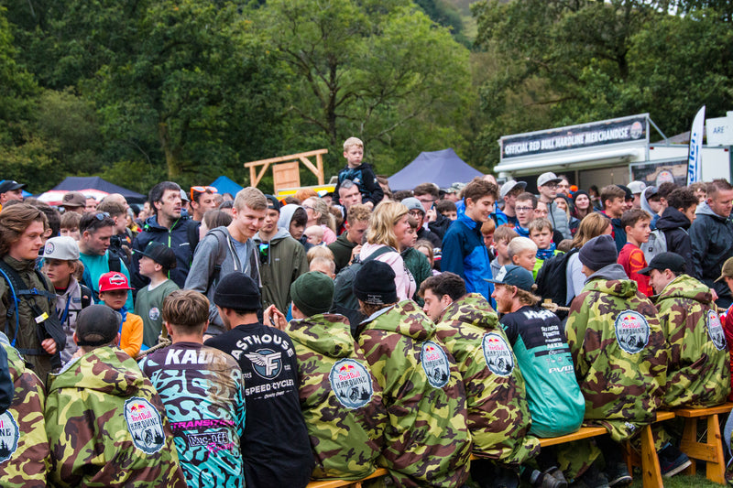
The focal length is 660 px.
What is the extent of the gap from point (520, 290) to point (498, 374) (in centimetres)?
71

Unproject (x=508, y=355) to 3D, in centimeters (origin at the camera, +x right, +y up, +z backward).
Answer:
(104, -81, -480)

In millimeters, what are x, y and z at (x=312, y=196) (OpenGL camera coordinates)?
(-684, 608, -8430)

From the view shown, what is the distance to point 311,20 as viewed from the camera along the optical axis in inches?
1297

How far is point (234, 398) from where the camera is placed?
3654 millimetres

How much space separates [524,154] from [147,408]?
15594 millimetres

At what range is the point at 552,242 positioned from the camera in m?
8.29

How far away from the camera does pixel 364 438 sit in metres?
4.13

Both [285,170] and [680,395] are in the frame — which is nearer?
[680,395]

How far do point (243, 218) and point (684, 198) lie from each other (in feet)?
17.4

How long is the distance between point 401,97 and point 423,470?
31430 mm

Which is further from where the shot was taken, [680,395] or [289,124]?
[289,124]

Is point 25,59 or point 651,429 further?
point 25,59

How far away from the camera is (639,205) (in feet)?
33.7

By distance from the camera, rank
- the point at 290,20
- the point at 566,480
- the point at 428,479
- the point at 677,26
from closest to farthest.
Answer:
the point at 428,479, the point at 566,480, the point at 677,26, the point at 290,20

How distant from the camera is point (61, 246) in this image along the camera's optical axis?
477 cm

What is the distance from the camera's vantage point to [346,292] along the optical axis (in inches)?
215

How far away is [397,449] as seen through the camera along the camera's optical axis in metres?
4.26

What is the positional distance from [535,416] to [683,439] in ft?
5.86

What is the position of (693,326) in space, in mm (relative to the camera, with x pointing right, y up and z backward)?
(2758, -696, -5574)

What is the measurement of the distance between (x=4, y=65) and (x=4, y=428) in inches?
1496

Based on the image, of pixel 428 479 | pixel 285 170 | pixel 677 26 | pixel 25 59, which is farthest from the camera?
pixel 25 59

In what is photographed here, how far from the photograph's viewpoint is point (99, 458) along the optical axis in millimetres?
3176
